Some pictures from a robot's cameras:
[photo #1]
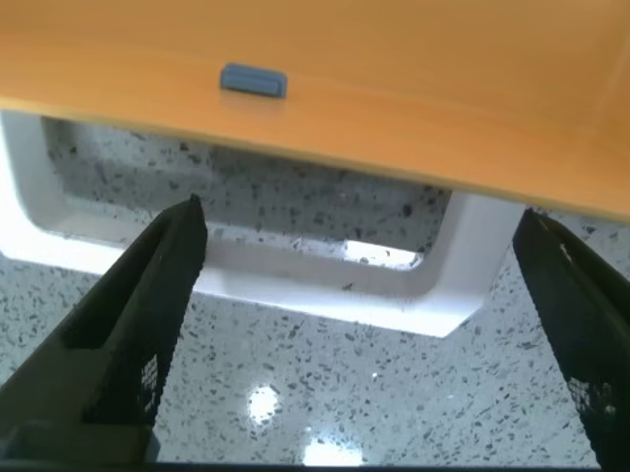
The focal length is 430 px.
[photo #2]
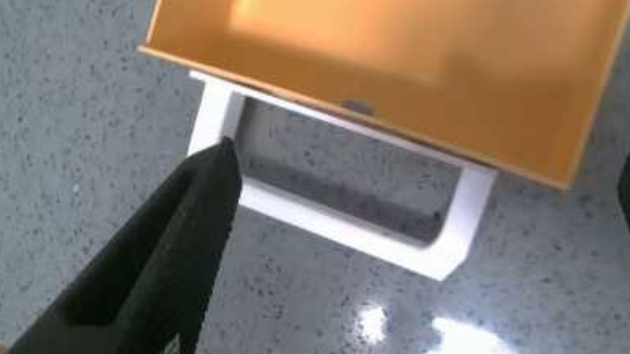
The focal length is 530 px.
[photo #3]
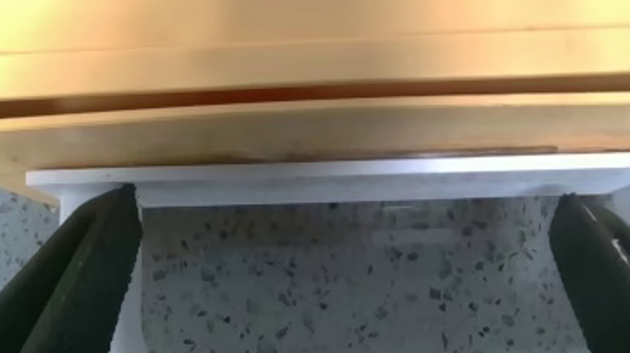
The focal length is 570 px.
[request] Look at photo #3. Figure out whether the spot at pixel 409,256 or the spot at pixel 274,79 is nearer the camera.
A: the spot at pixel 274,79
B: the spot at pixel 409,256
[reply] A
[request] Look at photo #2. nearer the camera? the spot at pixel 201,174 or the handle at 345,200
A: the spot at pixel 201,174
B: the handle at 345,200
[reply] A
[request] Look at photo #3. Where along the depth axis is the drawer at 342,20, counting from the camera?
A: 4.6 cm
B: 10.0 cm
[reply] B
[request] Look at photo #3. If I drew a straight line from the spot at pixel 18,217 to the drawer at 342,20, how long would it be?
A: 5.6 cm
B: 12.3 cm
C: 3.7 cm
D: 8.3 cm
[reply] B
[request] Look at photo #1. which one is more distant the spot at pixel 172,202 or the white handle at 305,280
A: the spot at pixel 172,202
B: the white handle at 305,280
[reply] A
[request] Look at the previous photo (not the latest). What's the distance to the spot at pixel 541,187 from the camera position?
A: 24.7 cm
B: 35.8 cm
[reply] A
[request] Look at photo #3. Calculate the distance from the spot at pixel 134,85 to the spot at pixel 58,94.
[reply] 1.3 cm
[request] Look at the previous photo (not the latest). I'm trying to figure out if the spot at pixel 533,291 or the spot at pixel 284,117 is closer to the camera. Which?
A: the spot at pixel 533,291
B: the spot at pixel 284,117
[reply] A
